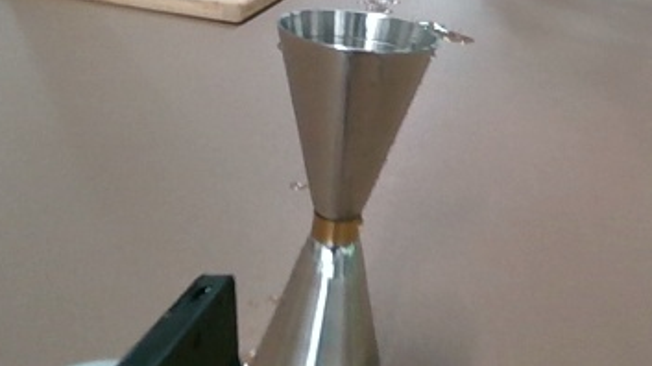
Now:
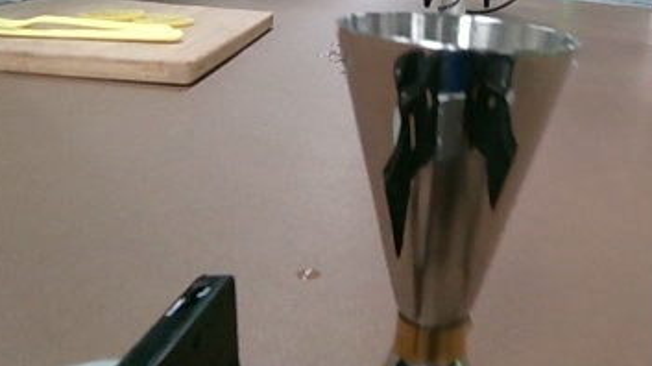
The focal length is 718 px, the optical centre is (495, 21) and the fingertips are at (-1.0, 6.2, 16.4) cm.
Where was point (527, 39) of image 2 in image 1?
[410, 37]
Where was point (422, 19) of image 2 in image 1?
[342, 17]
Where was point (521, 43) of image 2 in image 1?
[406, 40]
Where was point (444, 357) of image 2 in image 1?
[342, 240]
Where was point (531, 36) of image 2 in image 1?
[413, 33]
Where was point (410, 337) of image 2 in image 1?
[322, 226]
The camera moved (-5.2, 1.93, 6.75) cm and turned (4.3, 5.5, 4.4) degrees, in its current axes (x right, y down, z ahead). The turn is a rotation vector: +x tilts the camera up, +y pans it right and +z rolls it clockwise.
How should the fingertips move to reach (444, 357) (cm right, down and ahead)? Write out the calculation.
In image 1: (342, 240)
Lens distortion: small
Corrected for the turn = (342, 240) rotated by (-4.3, -5.5, -4.4) degrees = (283, 321)
Parallax in x = 283 - 444 = -161 px
Pixels from centre = 283 - 495 = -212 px
Depth = (focal length * move right - pixels from centre * move ahead) / parallax = (718 * (-5.2) - (-212) * 6.75) / (-161) = (-3733.6 - (-1431)) / (-161) = -2302.6 / (-161) = 14.3 cm
Right of the camera = (x - centre x) * depth / focal length = (444 - 495) * 14.3 / 718 = -1.0 cm
Down from the camera = (y - centre y) * depth / focal length = (357 - 21) * 14.3 / 718 = 6.7 cm
From the fingertips = (right, down, depth) - fingertips = (-1.0, 6.7, 14.3) - (-1.0, 6.2, 16.4) = (0.0, 0.5, -2.1) cm
If I closed now, would that point be between the fingertips? yes
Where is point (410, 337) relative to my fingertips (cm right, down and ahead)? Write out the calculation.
In image 1: (322, 226)
Lens distortion: small
Corrected for the turn = (322, 226) rotated by (-4.3, -5.5, -4.4) degrees = (261, 309)
Parallax in x = 261 - 410 = -149 px
Pixels from centre = 261 - 495 = -234 px
Depth = (focal length * move right - pixels from centre * move ahead) / parallax = (718 * (-5.2) - (-234) * 6.75) / (-149) = (-3733.6 - (-1579.5)) / (-149) = -2154.1 / (-149) = 14.5 cm
Right of the camera = (x - centre x) * depth / focal length = (410 - 495) * 14.5 / 718 = -1.7 cm
Down from the camera = (y - centre y) * depth / focal length = (337 - 21) * 14.5 / 718 = 6.4 cm
From the fingertips = (right, down, depth) - fingertips = (-1.7, 6.4, 14.5) - (-1.0, 6.2, 16.4) = (-0.7, 0.2, -1.9) cm
If I closed now, would that point be between the fingertips? yes
